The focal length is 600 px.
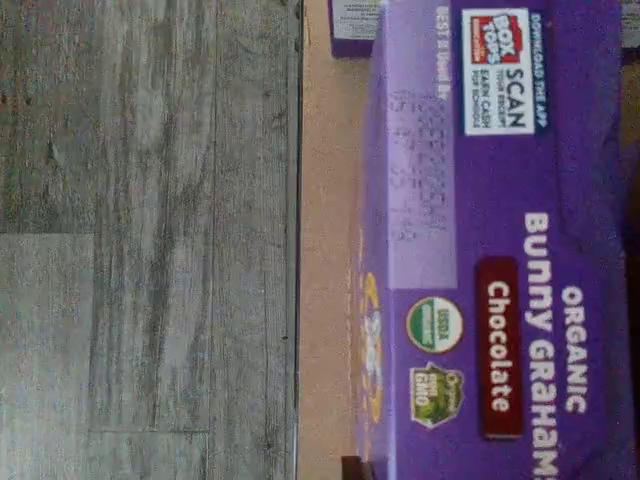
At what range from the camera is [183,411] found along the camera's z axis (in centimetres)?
37.5

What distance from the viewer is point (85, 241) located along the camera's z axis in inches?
15.25

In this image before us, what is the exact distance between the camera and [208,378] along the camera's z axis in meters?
0.377

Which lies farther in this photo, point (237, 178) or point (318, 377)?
point (237, 178)

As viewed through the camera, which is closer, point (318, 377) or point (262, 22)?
point (318, 377)

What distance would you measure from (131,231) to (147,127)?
6.9cm

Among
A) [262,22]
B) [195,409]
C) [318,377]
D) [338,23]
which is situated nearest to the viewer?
[338,23]

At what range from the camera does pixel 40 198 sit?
1.283 ft

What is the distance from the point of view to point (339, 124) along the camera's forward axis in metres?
0.321

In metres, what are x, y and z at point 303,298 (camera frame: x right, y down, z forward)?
(-0.013, 0.025, 0.312)

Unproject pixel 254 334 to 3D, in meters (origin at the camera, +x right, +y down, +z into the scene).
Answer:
(-0.047, 0.053, 0.379)

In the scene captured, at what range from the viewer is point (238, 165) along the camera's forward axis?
1.282ft

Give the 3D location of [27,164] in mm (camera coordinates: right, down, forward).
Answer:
(-195, -56, 394)

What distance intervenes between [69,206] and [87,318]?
2.87 inches

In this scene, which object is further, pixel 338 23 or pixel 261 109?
pixel 261 109

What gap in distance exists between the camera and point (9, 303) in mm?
385

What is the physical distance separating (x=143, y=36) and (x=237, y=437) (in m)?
0.266

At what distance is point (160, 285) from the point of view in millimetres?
384

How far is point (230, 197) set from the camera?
0.389 m

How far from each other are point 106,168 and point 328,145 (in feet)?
0.528

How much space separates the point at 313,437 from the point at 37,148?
259 mm

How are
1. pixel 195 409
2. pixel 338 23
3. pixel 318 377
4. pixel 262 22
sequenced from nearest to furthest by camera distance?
pixel 338 23, pixel 318 377, pixel 195 409, pixel 262 22

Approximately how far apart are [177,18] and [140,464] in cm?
28.7
